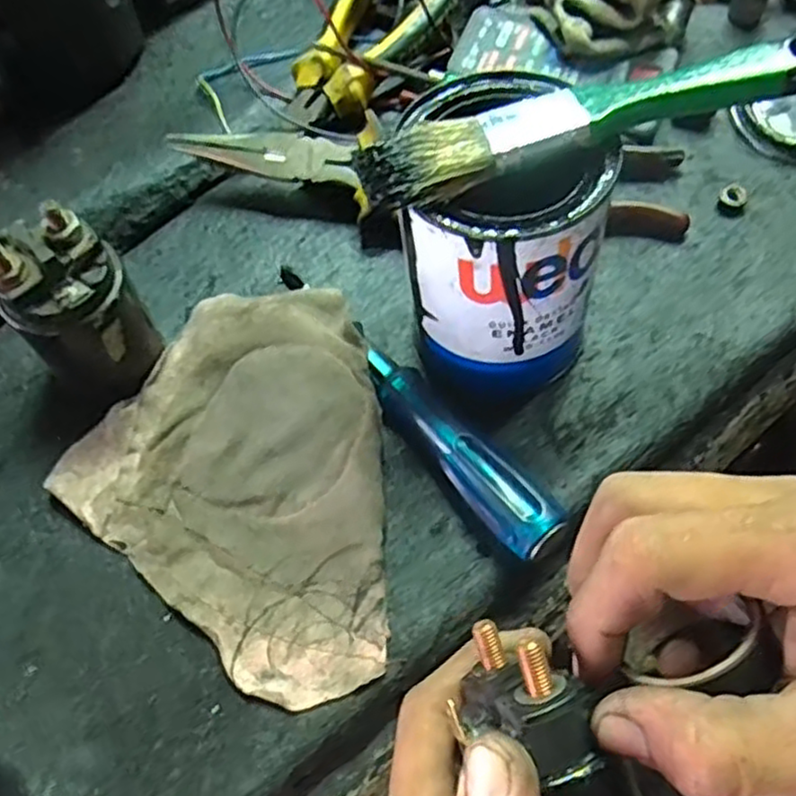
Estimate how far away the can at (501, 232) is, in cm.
30.1
